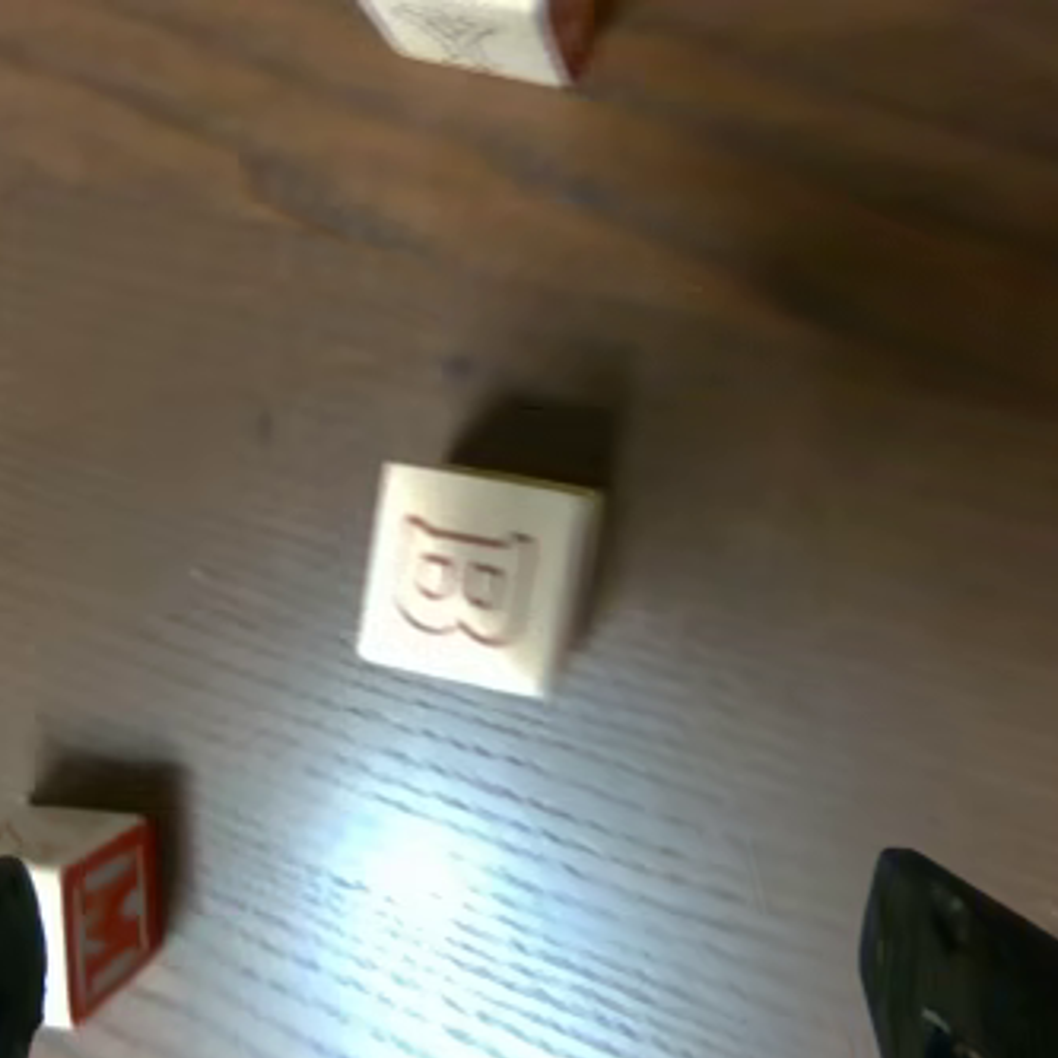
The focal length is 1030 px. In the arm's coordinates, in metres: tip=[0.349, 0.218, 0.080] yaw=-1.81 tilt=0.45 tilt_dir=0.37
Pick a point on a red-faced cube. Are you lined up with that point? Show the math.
Red-faced cube: at (84, 846)
Where the gripper would land: (570, 738)
Gap right in the picture ~ -0.086 m
Gap up in the picture ~ -0.023 m
Picture right, in the arm's axes = (cos(yaw), sin(yaw)) = (cos(-1.81), sin(-1.81)) = (-0.237, -0.972)
Picture up, in the arm's axes = (-sin(yaw), cos(yaw)) = (0.972, -0.237)
Move = gap right * picture right + gap up * picture up = -0.086 * (-0.237, -0.972) + (-0.023) * (0.972, -0.237) = (-0.002, 0.089) m
New position = tip + move = (0.349, 0.218) + (-0.002, 0.089) = (0.347, 0.307) m
Distance to move = sqrt((-0.002)**2 + 0.089**2) = 0.089 m
Lined up (within 0.02 m)? 0.089 >= 0.02, so no
